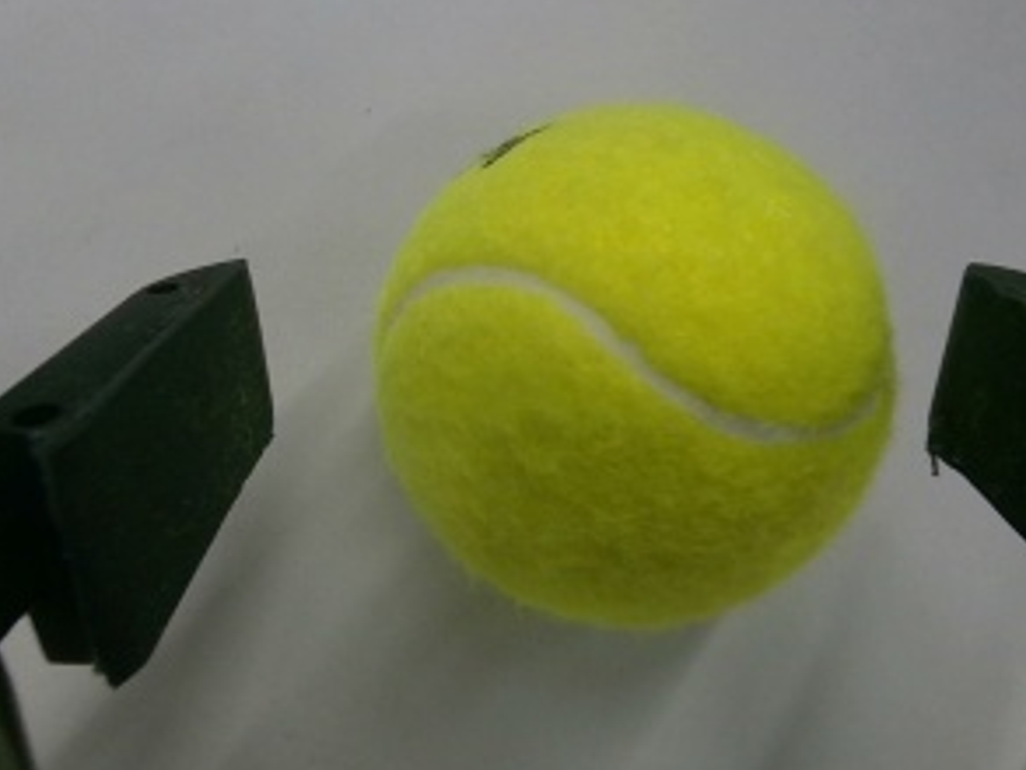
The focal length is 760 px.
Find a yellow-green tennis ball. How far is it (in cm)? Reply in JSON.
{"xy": [639, 351], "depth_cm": 7.2}
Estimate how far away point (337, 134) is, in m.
0.136
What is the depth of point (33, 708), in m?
0.097
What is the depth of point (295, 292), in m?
0.125
